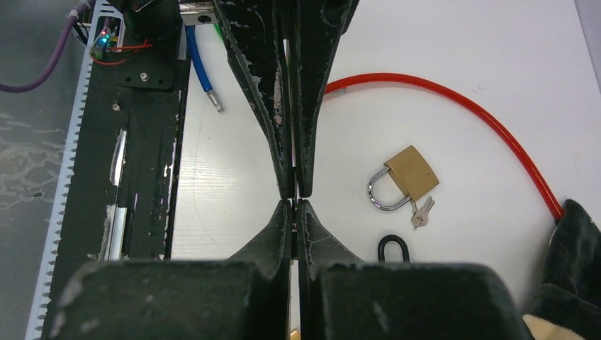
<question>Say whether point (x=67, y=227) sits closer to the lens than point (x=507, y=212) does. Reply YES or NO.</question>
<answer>YES.</answer>
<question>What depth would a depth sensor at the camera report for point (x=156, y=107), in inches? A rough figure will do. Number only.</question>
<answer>16</answer>
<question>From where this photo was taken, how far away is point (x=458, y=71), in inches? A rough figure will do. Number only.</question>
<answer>20</answer>
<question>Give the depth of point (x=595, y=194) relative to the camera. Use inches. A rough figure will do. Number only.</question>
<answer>19</answer>
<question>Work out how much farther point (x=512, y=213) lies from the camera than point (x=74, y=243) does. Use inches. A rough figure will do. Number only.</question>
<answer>4</answer>
